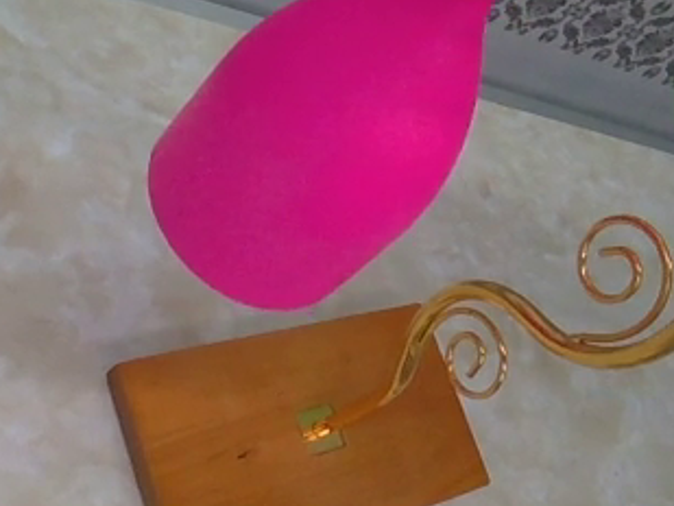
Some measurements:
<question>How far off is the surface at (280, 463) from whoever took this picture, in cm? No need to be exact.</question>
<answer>The surface at (280, 463) lies at roughly 45 centimetres from the camera.</answer>
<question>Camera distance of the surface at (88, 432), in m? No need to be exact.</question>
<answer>The camera is separated from the surface at (88, 432) by 0.42 metres.</answer>
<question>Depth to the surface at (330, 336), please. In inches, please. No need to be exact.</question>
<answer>The depth of the surface at (330, 336) is 20 inches.</answer>
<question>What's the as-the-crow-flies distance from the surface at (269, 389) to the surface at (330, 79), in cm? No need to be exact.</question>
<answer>The distance of the surface at (269, 389) from the surface at (330, 79) is about 26 centimetres.</answer>
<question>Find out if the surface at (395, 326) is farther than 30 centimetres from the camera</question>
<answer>Yep.</answer>
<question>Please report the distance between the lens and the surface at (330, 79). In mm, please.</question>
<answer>From the lens, the surface at (330, 79) is about 234 millimetres away.</answer>
